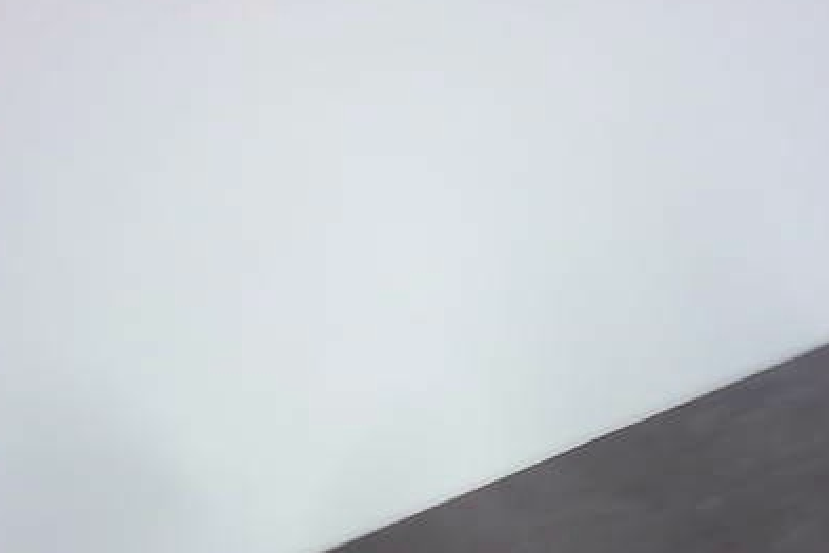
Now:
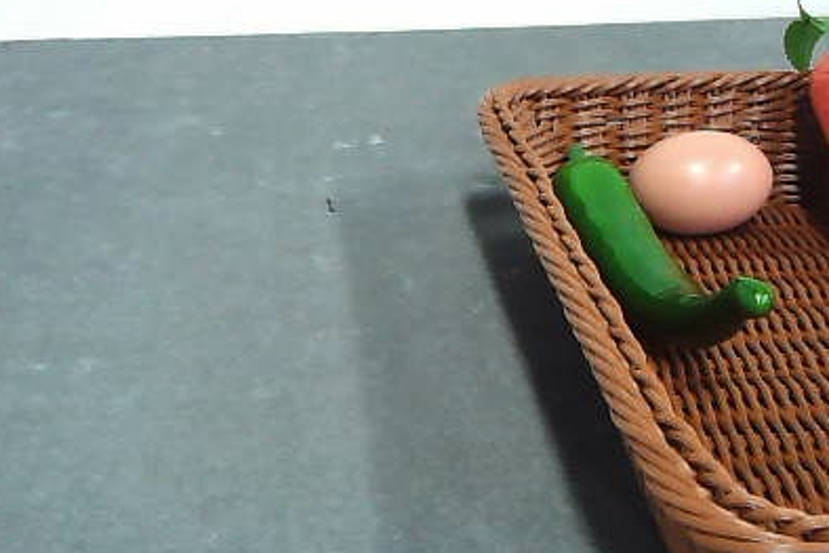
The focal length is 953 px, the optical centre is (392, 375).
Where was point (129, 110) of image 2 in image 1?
out of view
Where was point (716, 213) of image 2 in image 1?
out of view
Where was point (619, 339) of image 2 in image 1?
out of view
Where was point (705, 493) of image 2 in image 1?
out of view
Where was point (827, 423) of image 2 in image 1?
out of view
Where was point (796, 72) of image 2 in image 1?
out of view
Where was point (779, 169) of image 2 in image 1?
out of view
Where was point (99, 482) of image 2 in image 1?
out of view
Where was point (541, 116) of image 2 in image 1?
out of view
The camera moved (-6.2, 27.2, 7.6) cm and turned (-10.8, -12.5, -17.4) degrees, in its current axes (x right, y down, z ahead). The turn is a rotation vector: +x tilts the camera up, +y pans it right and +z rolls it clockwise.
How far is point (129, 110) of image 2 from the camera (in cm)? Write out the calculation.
In image 1: out of view, so can't triangulate
Depth by eye ≈ 57.7 cm
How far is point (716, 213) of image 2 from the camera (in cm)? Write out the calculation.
In image 1: out of view, so can't triangulate
Depth by eye ≈ 40.0 cm
